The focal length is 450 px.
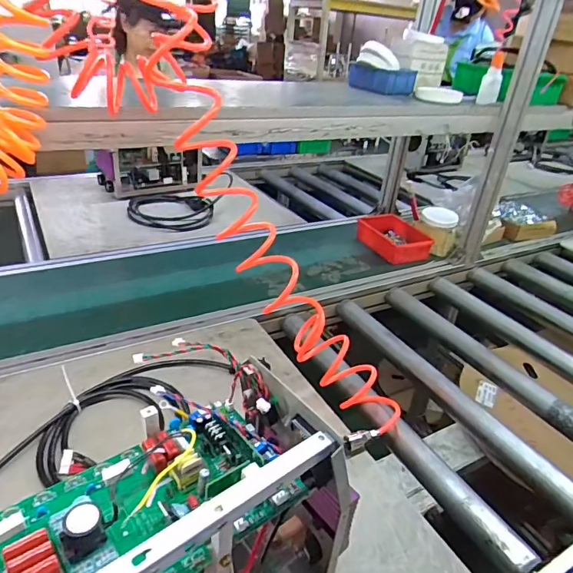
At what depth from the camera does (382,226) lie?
1.377 meters

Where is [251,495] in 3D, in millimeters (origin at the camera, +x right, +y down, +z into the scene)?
(-25, 149, 321)

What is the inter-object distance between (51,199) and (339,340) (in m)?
1.112

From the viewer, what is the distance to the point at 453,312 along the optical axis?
1.317 meters

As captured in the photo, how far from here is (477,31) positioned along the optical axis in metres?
2.439

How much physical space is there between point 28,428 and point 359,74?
99.9cm

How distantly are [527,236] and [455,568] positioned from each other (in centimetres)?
114.4

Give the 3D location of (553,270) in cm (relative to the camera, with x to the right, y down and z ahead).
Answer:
(74.9, -4.4, 126.7)

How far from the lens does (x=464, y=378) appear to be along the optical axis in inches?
45.46

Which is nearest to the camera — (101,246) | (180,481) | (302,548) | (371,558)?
(180,481)

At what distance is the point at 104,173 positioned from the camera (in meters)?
1.441

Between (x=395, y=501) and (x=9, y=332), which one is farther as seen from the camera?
(x=9, y=332)

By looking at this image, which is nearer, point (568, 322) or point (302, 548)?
point (302, 548)

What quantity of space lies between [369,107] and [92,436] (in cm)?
82.9

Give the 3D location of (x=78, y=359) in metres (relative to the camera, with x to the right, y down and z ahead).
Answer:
(-0.355, 0.124, 0.771)

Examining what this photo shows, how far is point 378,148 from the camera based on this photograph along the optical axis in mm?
2446

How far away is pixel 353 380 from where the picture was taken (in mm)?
814

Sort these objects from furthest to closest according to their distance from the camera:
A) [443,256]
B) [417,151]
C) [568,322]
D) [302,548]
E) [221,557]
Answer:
[417,151] → [443,256] → [568,322] → [302,548] → [221,557]

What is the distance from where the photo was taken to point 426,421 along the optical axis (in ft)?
5.314

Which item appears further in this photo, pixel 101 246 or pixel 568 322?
pixel 101 246

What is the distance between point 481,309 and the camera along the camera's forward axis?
1.105 meters

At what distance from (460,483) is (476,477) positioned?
86.8 centimetres

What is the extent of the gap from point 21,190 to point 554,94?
5.379 ft
